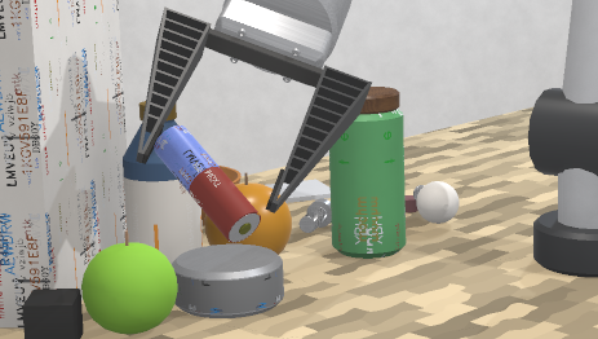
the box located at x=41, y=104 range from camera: 35 in
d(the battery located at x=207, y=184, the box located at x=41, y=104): 11 in
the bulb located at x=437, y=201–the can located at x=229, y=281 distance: 12 in
